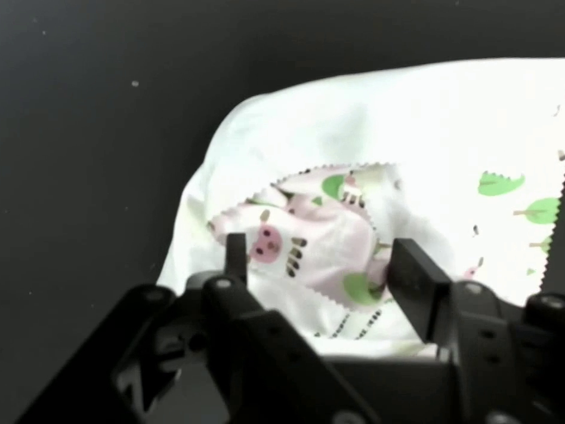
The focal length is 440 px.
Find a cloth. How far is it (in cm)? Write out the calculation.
Location: (450, 132)
Opposite edges: (179, 207), (558, 207)
Span in pixels = 558 - 179 = 379 px
Physical span ≈ 15.8 cm
Distance = focal length * physical span / span in pixels = 440 * 15.8 / 379 = 18.3 cm
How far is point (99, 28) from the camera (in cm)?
16.2
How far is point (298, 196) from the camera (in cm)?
16.8
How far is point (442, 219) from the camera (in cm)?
17.8
